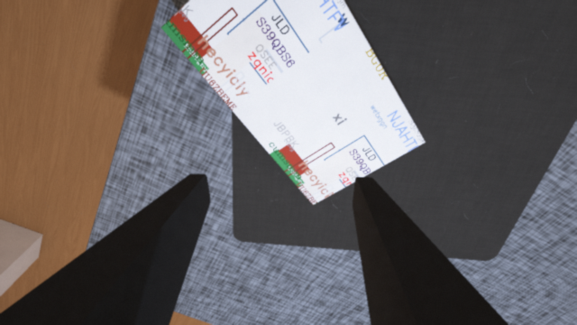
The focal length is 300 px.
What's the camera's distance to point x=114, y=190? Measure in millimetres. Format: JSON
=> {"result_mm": 448}
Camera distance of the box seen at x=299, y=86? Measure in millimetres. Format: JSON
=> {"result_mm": 296}
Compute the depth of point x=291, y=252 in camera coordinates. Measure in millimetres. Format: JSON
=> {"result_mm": 501}
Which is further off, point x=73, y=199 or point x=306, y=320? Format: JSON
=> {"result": "point x=73, y=199"}
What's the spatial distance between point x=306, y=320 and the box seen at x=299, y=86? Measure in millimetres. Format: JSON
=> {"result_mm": 481}
